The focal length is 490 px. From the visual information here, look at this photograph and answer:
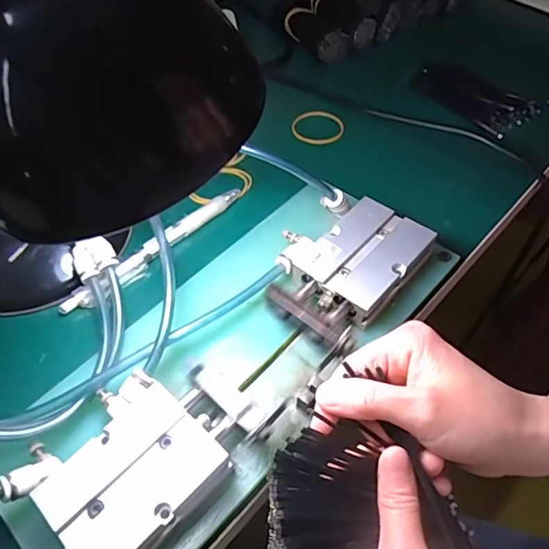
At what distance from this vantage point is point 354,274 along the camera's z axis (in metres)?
0.287

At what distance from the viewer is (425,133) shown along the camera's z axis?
0.402 meters

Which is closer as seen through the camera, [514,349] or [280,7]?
[280,7]

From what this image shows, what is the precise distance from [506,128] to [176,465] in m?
0.357

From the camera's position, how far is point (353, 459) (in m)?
0.247

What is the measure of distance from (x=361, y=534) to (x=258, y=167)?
0.270m

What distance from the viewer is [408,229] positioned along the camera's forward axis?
0.306m

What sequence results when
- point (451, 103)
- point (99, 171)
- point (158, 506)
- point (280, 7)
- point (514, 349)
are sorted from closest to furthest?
point (99, 171) → point (158, 506) → point (451, 103) → point (280, 7) → point (514, 349)

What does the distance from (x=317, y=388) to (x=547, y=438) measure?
0.360 ft

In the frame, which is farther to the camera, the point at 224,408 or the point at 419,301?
the point at 419,301

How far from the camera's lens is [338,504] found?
23.5 cm

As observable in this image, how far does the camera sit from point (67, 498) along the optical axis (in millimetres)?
221

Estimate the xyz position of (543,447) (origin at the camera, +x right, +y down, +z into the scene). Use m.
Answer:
(0.127, 0.081, 0.232)

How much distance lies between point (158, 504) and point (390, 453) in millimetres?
109

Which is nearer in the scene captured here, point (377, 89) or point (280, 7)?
point (377, 89)

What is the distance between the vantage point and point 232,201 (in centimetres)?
36.2

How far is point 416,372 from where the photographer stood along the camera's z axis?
245 mm

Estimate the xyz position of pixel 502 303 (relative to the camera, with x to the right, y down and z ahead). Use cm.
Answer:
(40.3, 5.1, 87.0)

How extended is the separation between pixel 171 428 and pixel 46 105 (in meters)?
0.155

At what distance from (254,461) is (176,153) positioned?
15.7cm

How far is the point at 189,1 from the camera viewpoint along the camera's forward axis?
160 mm

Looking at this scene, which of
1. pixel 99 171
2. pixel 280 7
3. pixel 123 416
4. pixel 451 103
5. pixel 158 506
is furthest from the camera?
pixel 280 7

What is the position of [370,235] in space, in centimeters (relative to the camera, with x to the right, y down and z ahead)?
(6.0, -2.4, 30.6)
